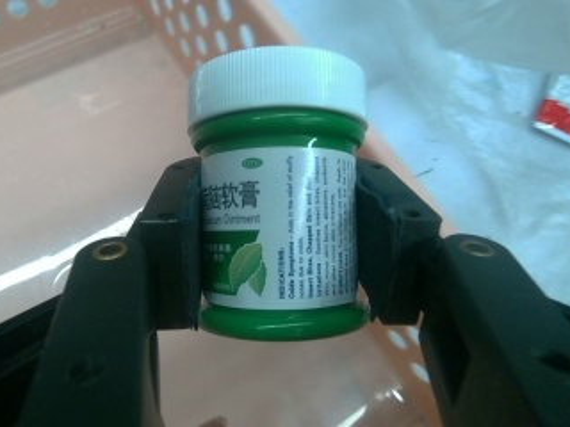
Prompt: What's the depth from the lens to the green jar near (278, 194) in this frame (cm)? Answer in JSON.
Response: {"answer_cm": 6.9}

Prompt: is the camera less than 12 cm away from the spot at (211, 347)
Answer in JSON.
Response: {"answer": false}

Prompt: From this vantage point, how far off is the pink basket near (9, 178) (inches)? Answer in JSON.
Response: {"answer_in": 6.7}

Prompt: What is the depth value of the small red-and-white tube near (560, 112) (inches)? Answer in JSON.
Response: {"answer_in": 9.2}

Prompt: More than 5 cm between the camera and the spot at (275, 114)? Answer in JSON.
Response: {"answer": true}

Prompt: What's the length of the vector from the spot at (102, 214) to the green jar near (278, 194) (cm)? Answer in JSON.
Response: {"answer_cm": 13.4}

